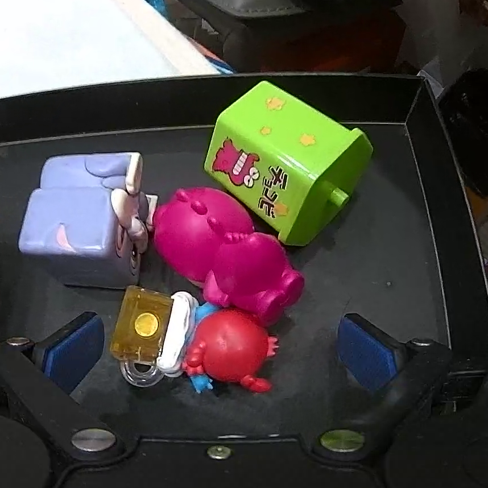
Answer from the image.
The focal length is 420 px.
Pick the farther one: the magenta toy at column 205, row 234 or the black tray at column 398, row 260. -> black tray
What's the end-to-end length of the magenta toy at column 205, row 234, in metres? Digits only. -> 0.058
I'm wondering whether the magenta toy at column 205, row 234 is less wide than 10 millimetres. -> No.
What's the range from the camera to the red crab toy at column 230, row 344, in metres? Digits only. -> 0.144
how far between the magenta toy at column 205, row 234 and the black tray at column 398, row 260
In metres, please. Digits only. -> 0.090
